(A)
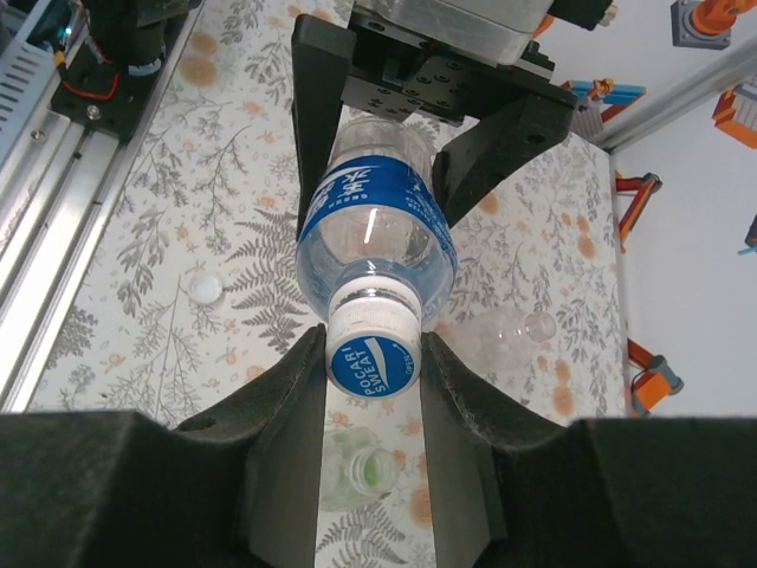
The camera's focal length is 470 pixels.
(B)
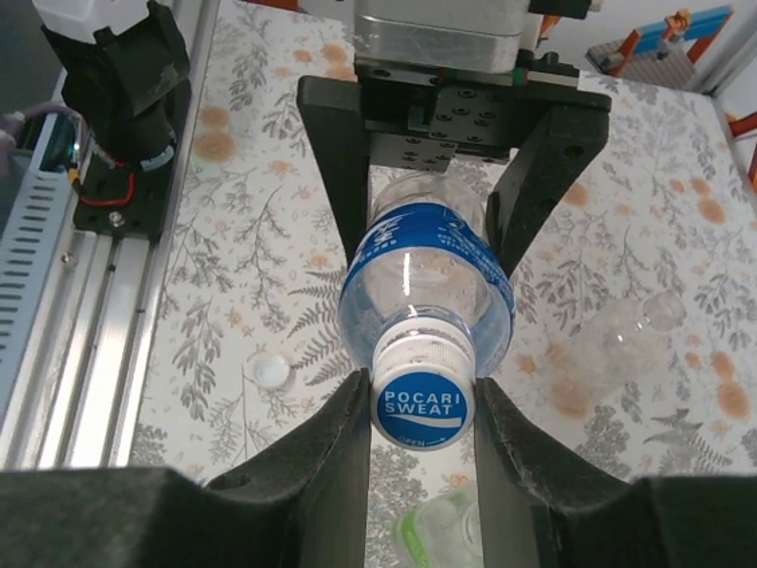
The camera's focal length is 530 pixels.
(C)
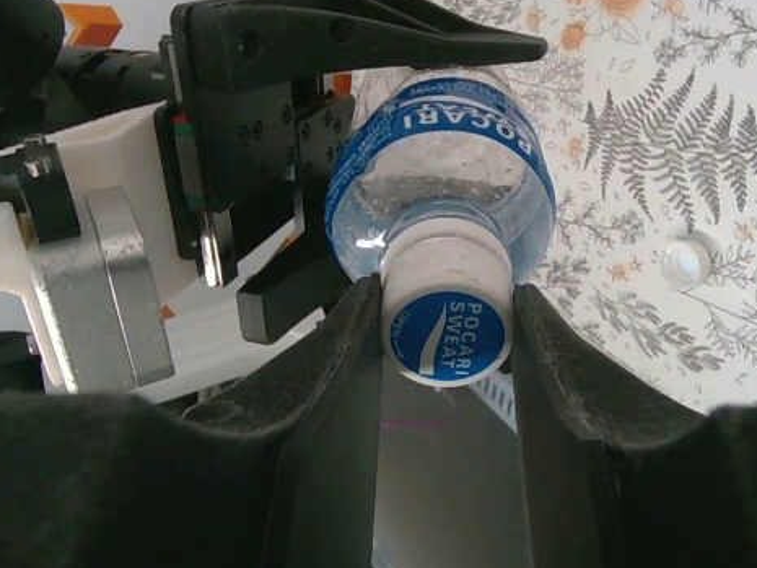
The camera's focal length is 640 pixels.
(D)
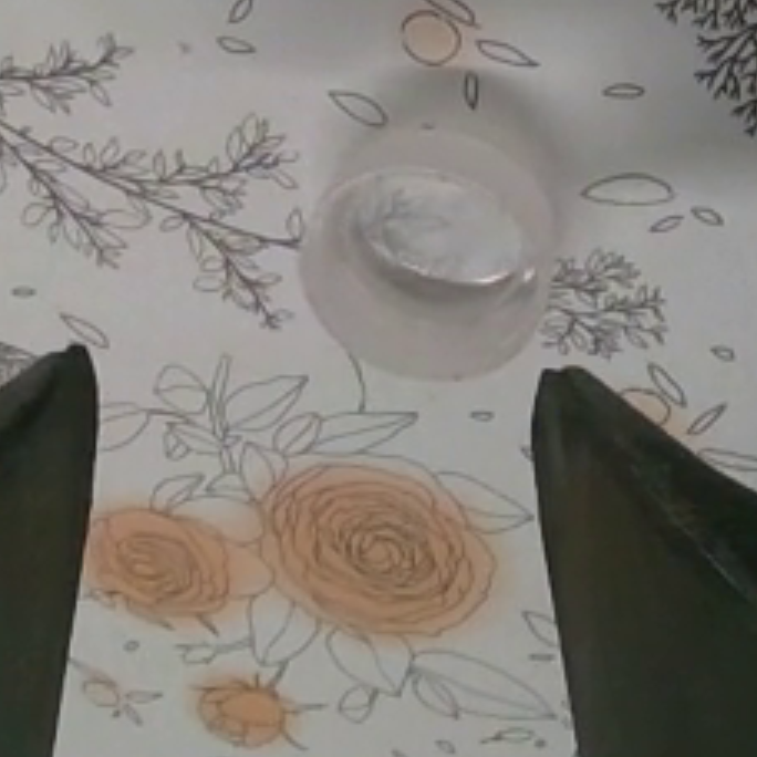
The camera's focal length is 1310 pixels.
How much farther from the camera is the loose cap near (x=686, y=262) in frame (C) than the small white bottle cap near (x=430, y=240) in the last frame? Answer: 0.227 meters
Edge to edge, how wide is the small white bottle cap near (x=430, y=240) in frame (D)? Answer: 0.034 meters
